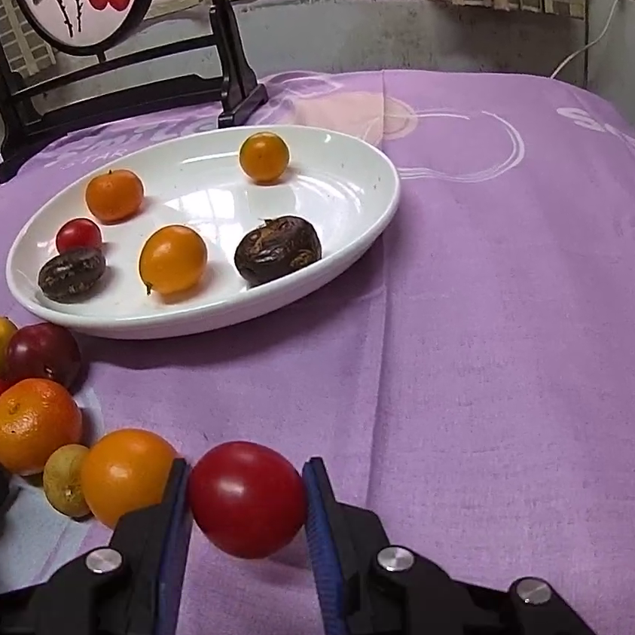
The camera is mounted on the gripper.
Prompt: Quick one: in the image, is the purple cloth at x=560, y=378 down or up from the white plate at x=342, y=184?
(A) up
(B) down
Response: (B)

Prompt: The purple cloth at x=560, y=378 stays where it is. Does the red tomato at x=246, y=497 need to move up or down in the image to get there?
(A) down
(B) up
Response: (B)

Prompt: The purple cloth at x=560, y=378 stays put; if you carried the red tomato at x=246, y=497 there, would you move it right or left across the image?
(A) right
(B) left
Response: (A)

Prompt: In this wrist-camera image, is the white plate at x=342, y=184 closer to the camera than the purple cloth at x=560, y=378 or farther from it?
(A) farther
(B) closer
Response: (A)

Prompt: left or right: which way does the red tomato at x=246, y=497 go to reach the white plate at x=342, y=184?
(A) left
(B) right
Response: (B)

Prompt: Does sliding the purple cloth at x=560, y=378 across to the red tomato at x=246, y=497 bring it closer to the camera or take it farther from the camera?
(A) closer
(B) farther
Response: (A)

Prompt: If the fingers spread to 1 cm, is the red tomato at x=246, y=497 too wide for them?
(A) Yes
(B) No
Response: (A)

